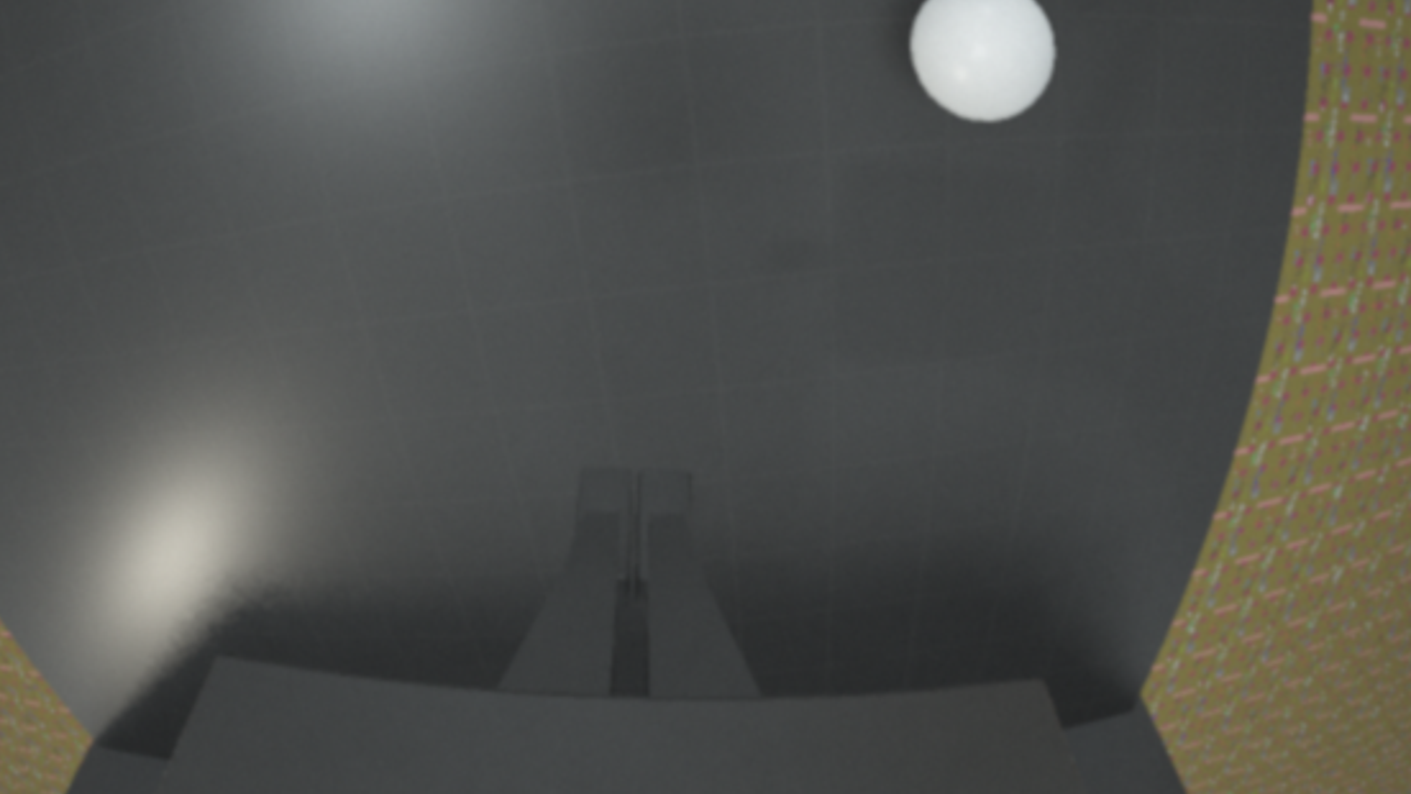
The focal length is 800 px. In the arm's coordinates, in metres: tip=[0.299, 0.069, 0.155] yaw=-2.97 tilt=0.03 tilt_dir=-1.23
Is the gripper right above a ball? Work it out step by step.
Ball: pixel (982, 47)
Where the gripper would land: (645, 210)
Error right in the image ~ 0.093 m
Error up in the image ~ 0.068 m
Image right, in the arm's axes = (cos(yaw), sin(yaw)) = (cos(-2.97), sin(-2.97)) = (-0.985, -0.171)
Image up, in the arm's axes = (-sin(yaw), cos(yaw)) = (0.171, -0.985)
Move = error right * image right + error up * image up = 0.093 * (-0.985, -0.171) + 0.068 * (0.171, -0.985) = (-0.080, -0.083) m
New position = tip + move = (0.299, 0.069) + (-0.080, -0.083) = (0.219, -0.014) m
Distance to move = sqrt((-0.080)**2 + (-0.083)**2) = 0.115 m
Lined up (within 0.02 m)? 0.115 >= 0.02, so no
